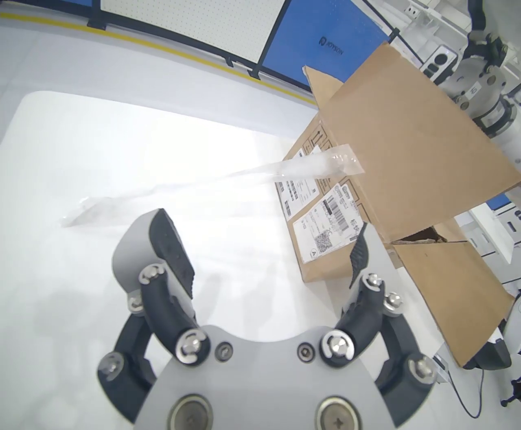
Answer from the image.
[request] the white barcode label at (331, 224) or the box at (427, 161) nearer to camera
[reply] box
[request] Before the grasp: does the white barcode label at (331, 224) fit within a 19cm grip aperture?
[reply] yes
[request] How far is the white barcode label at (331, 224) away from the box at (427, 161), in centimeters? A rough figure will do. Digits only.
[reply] 14
